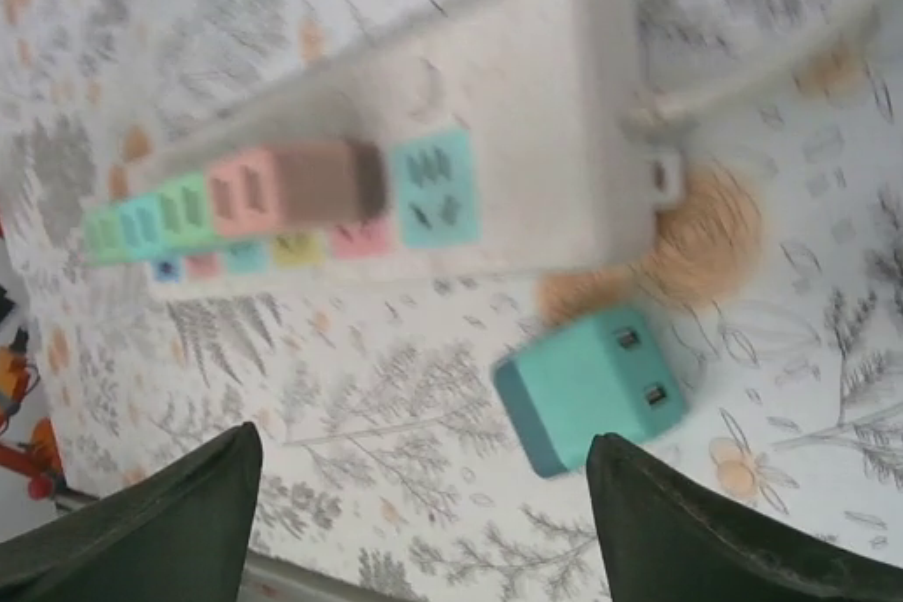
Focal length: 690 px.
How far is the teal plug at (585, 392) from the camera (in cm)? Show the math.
Actual span ≈ 4.9 cm
Edges: (515, 425), (663, 357)
Apparent span = √((663 - 515)² + (425 - 357)²) = 163 px
Distance = focal length · actual span / apparent span = 690 · 4.9 / 163 = 20.7 cm
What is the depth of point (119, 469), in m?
0.597
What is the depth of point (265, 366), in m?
0.378
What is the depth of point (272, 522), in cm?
41.3
